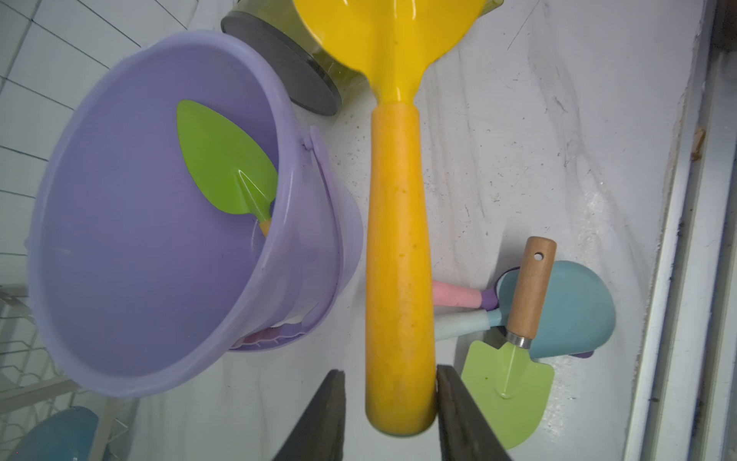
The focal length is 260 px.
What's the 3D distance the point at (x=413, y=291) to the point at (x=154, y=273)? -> 235 millimetres
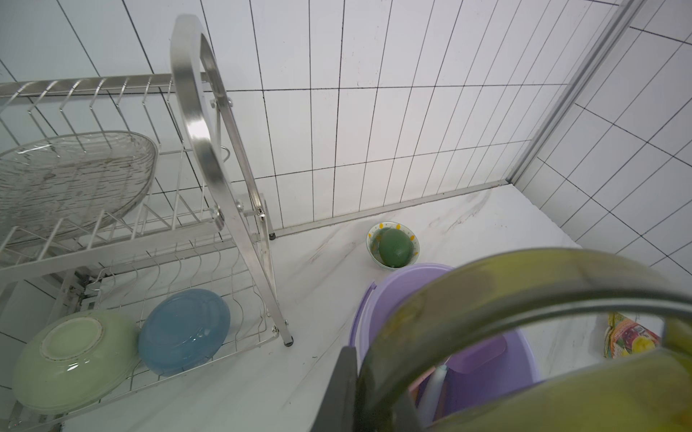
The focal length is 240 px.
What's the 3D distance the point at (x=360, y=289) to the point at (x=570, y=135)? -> 723 millimetres
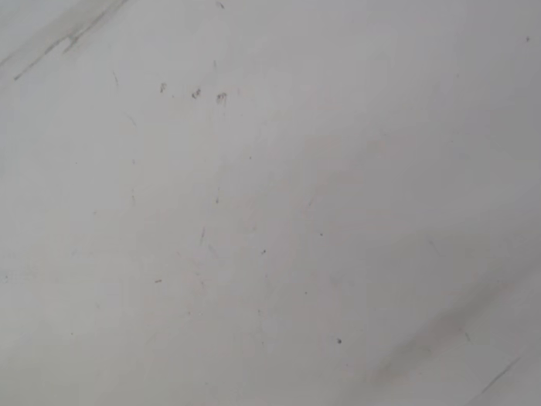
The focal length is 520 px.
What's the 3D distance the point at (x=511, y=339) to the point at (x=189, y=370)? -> 120 millimetres
